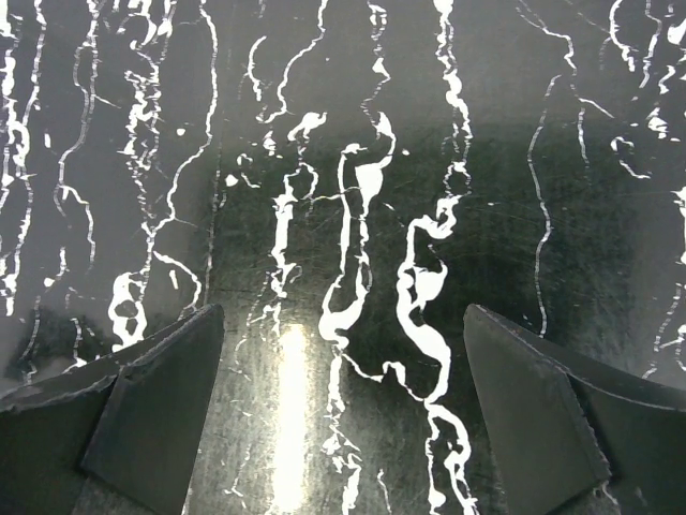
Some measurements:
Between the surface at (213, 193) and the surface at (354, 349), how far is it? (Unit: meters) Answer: ~0.119 meters
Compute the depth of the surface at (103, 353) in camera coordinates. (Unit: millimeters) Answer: ~243 millimeters
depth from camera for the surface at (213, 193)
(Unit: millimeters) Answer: ~239 millimeters
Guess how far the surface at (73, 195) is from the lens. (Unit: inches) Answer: ~10.4 inches
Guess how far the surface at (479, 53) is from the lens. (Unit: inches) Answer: ~8.4 inches
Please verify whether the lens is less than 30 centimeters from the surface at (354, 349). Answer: yes
